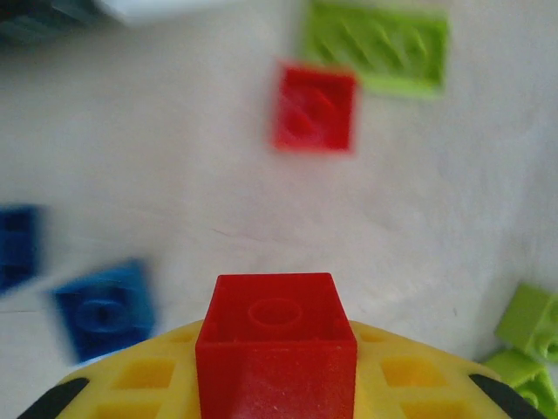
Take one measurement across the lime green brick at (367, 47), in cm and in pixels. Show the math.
True span ≈ 6.4 cm
Endpoints: (301, 40), (447, 56)
Span in the image = √((447 - 301)² + (56 - 40)²) = 147 px
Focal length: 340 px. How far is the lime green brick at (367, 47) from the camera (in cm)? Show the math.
Distance = focal length · true span / span in the image = 340 · 6.4 / 147 = 14.8 cm
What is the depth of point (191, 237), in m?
0.15
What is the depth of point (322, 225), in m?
0.16
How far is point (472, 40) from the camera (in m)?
0.16
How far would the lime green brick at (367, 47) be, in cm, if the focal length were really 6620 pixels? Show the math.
Distance = focal length · true span / span in the image = 6620 · 6.4 / 147 = 288.2 cm
